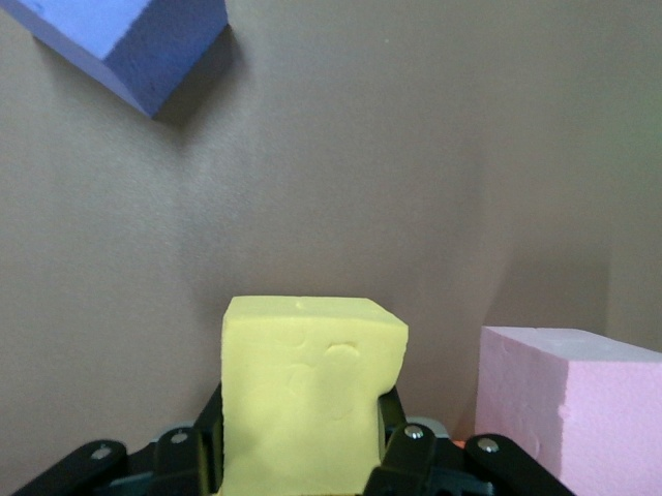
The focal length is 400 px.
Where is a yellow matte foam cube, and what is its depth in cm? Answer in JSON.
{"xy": [308, 362], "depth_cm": 12.8}
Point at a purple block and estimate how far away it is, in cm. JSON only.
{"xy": [573, 395], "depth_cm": 14.7}
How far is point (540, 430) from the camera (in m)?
0.158
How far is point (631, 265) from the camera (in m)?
0.223
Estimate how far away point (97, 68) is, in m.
0.147
